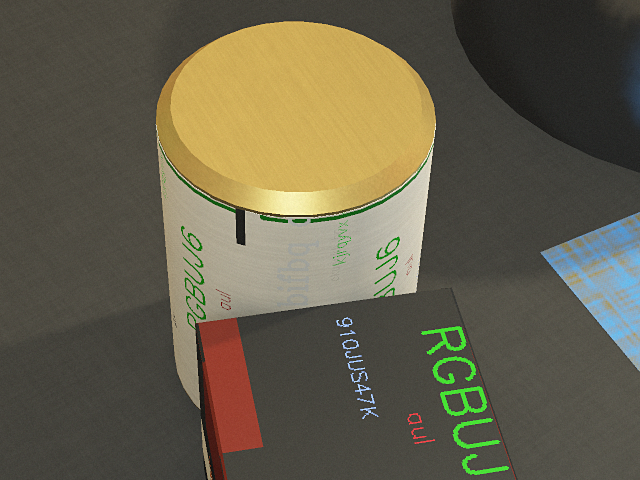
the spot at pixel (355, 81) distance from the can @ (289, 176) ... 4.0 centimetres.
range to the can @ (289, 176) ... 35.6 centimetres.
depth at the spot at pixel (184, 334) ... 41.7 centimetres.
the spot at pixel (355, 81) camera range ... 38.1 centimetres.
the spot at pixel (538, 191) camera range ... 50.9 centimetres.
